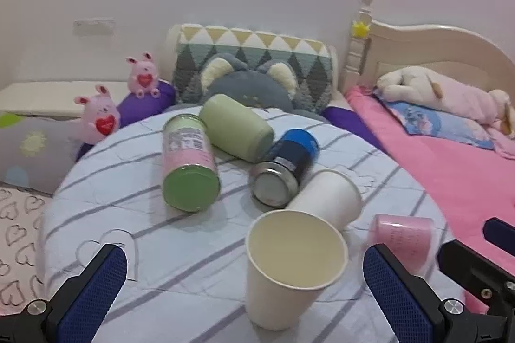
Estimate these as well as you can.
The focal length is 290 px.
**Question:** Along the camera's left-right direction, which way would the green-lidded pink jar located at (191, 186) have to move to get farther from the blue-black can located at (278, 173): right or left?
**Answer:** left

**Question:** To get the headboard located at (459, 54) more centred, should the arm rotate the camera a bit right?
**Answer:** yes

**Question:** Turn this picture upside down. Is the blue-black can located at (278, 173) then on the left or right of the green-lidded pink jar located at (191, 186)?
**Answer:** left

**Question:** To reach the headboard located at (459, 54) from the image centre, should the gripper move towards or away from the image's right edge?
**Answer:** towards

